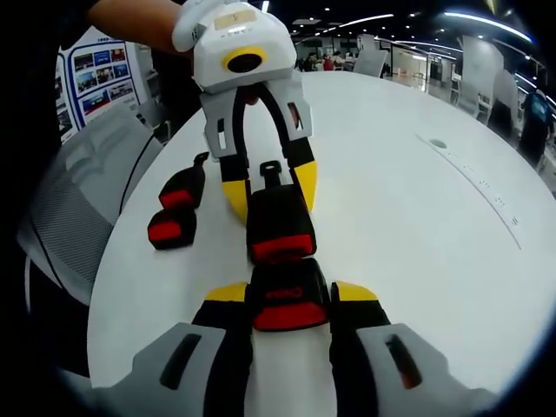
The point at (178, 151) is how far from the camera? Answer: Approx. 36.9 centimetres
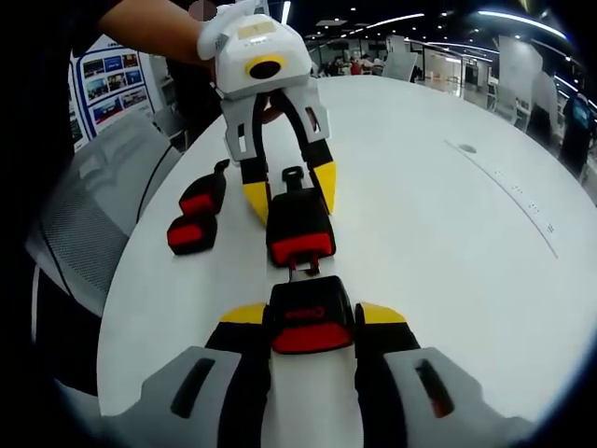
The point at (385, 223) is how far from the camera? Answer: Approx. 18.2 centimetres
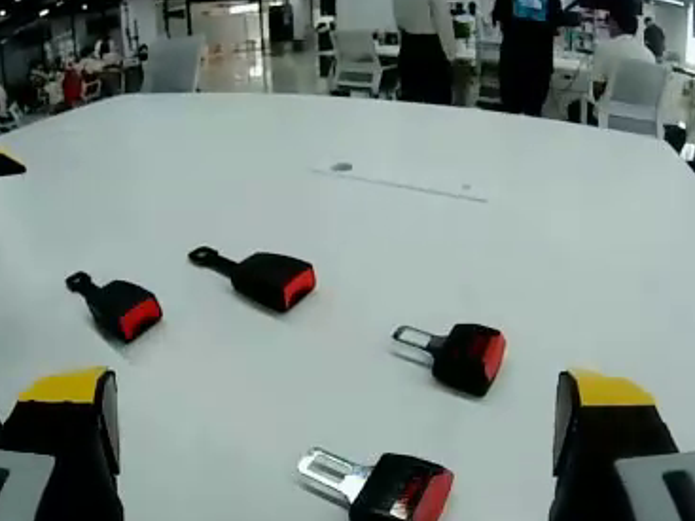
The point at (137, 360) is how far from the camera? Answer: Approx. 30.9 centimetres
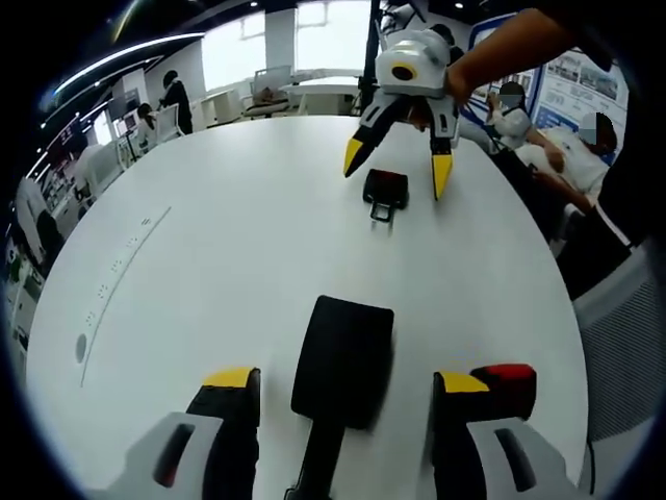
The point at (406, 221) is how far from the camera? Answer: Approx. 23.6 centimetres
